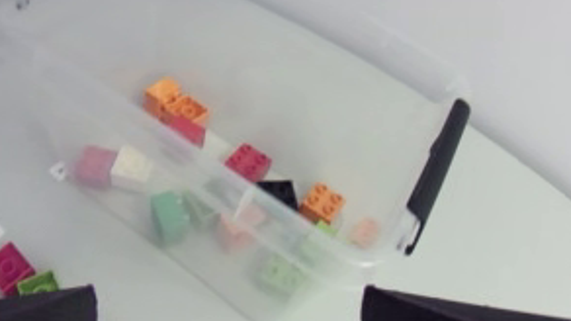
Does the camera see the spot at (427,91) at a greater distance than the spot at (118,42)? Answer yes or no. No.
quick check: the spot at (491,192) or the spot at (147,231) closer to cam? The spot at (147,231).
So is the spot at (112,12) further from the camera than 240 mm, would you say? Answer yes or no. Yes.
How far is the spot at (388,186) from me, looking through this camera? Approx. 329 mm.
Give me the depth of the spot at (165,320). Approx. 313 mm.
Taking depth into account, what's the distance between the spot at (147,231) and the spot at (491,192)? Approx. 384 mm.
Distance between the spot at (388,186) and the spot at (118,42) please Approx. 251 mm.
